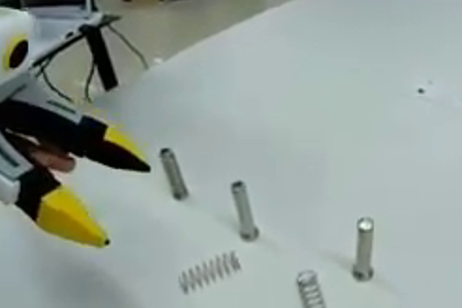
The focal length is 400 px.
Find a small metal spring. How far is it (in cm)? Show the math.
Location: (220, 265)
Opposite edges: (181, 284), (238, 259)
Size in the image = √((238 − 181)² + (284 − 259)²) = 62 px
Actual size ≈ 5.3 cm
Depth = focal length × actual size / size in the image = 400 × 5.3 / 62 = 34.2 cm
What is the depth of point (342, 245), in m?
0.326
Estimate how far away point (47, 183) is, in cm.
23.2
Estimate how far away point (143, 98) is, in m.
0.629
